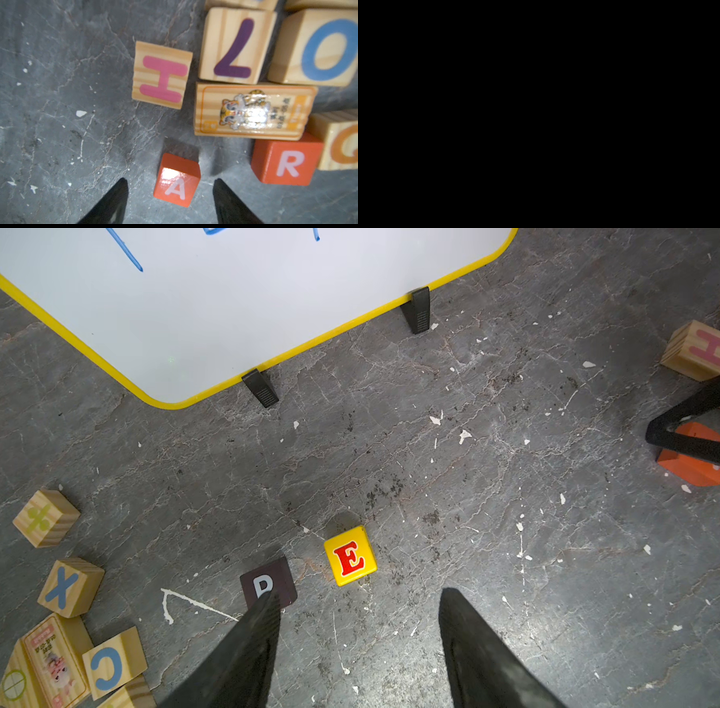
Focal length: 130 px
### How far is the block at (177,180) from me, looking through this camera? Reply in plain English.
It's 90mm away.

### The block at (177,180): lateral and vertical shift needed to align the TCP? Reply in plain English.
Adjust 3mm to the right and 7mm up.

